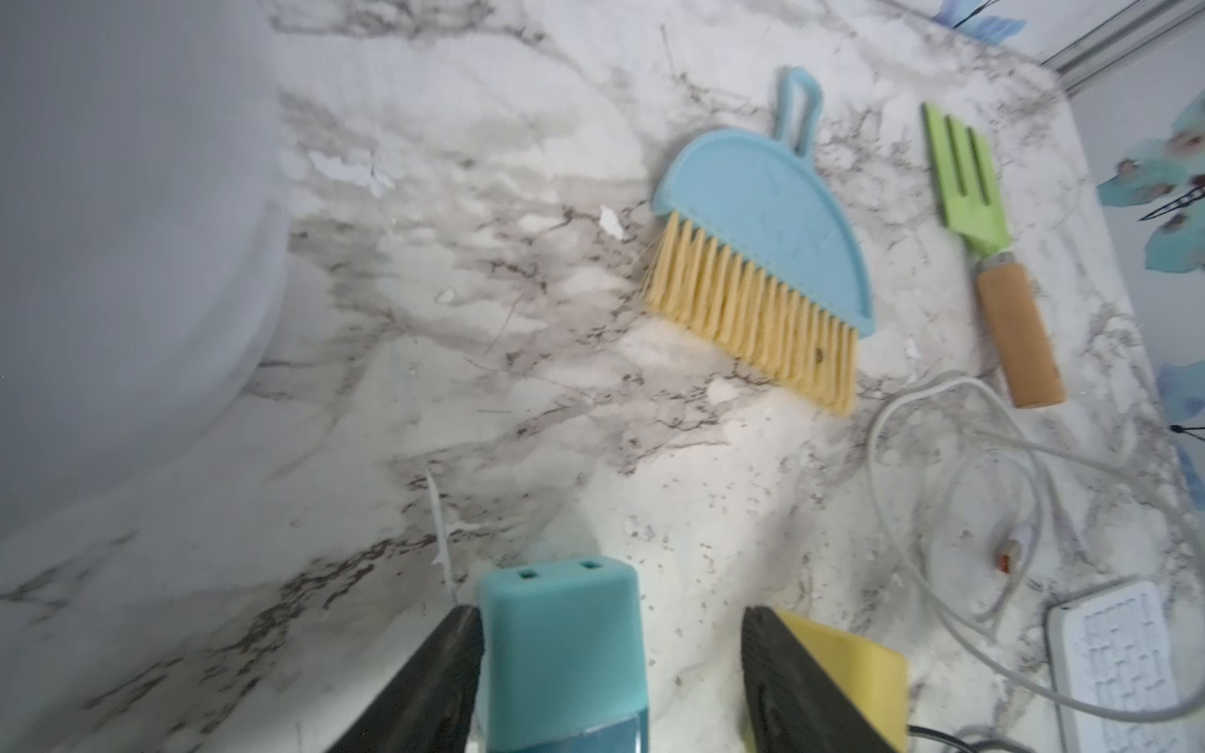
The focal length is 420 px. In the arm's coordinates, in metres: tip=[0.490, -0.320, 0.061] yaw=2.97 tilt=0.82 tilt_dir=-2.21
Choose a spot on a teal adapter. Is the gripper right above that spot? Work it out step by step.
Teal adapter: at (561, 646)
Going straight down, the gripper lands at: (595, 614)
Offset right in the image ~ -0.008 m
Offset up in the image ~ -0.005 m
Image right, in the arm's axes = (cos(yaw), sin(yaw)) = (cos(2.97), sin(2.97)) = (-0.985, 0.171)
Image up, in the arm's axes = (-sin(yaw), cos(yaw)) = (-0.171, -0.985)
Move = offset right * image right + offset up * image up = -0.008 * (-0.985, 0.171) + (-0.005) * (-0.171, -0.985) = (0.009, 0.004) m
Goal = tip + move = (0.490, -0.320) + (0.009, 0.004) = (0.499, -0.316) m
Distance to move = sqrt(0.009**2 + 0.004**2) = 0.010 m
Lined up (within 0.02 m)? 0.010 < 0.02, so yes
